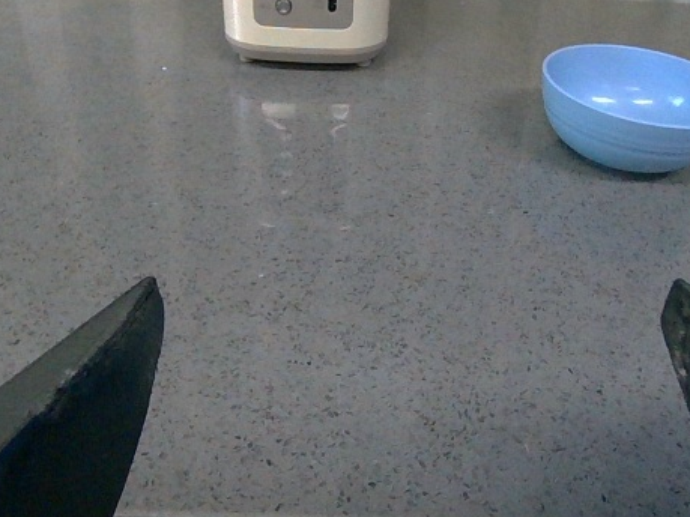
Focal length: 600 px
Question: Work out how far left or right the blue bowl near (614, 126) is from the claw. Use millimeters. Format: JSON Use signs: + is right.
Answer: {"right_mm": 156}

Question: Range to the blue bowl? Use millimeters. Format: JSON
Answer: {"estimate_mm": 374}

